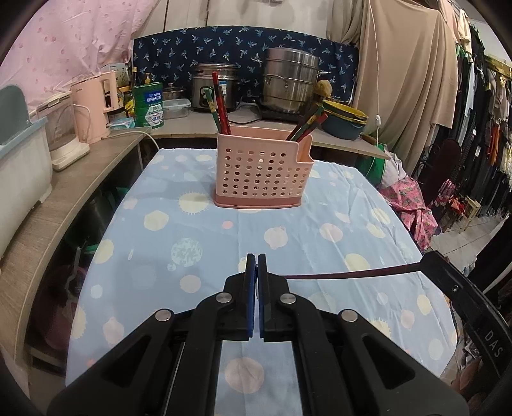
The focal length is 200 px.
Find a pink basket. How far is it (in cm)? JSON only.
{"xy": [264, 169], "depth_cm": 34.4}
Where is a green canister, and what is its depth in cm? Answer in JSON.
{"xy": [148, 94], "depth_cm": 56.1}
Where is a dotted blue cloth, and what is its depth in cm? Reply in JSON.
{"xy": [169, 249], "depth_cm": 28.6}
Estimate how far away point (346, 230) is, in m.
0.370
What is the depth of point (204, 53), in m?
0.875
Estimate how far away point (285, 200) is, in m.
0.403
